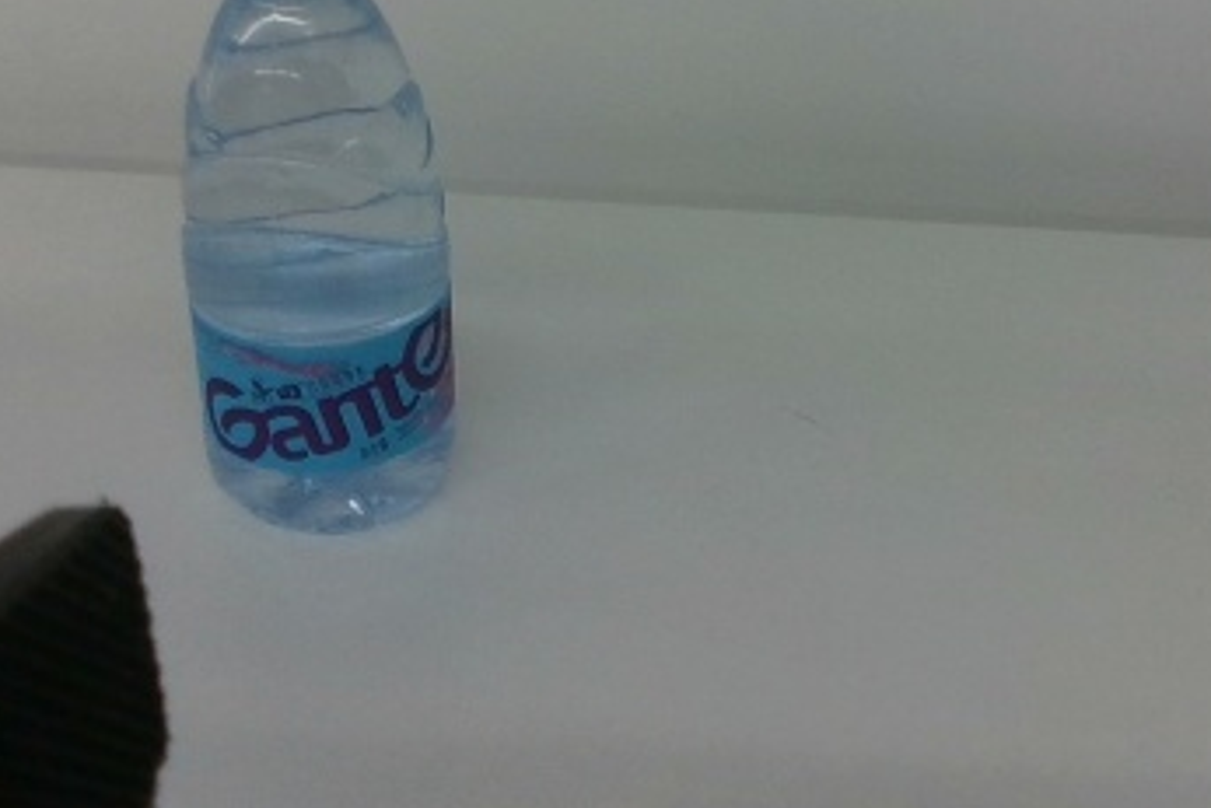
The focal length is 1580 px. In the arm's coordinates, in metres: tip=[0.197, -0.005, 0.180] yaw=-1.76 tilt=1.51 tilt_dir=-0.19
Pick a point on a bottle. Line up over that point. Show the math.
Bottle: pixel (309, 180)
Going straight down, the gripper lands: below the image
Error right in the image ~ -0.098 m
Error up in the image ~ 0.264 m
Image right, in the arm's axes = (cos(yaw), sin(yaw)) = (cos(-1.76), sin(-1.76)) = (-0.188, -0.982)
Image up, in the arm's axes = (-sin(yaw), cos(yaw)) = (0.982, -0.188)
Move = error right * image right + error up * image up = -0.098 * (-0.188, -0.982) + 0.264 * (0.982, -0.188) = (0.278, 0.047) m
Target = tip + move = (0.197, -0.005) + (0.278, 0.047) = (0.475, 0.042) m
Distance to move = sqrt(0.278**2 + 0.047**2) = 0.282 m
Already lined up (within 0.02 m)? 0.282 >= 0.02, so no
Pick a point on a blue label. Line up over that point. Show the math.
Blue label: pixel (320, 407)
Going straight down, the gripper lands: below the image
Error right in the image ~ -0.096 m
Error up in the image ~ 0.258 m
Image right, in the arm's axes = (cos(yaw), sin(yaw)) = (cos(-1.76), sin(-1.76)) = (-0.188, -0.982)
Image up, in the arm's axes = (-sin(yaw), cos(yaw)) = (0.982, -0.188)
Move = error right * image right + error up * image up = -0.096 * (-0.188, -0.982) + 0.258 * (0.982, -0.188) = (0.271, 0.046) m
Target = tip + move = (0.197, -0.005) + (0.271, 0.046) = (0.468, 0.041) m
Distance to move = sqrt(0.271**2 + 0.046**2) = 0.275 m
Already lined up (within 0.02 m)? 0.275 >= 0.02, so no
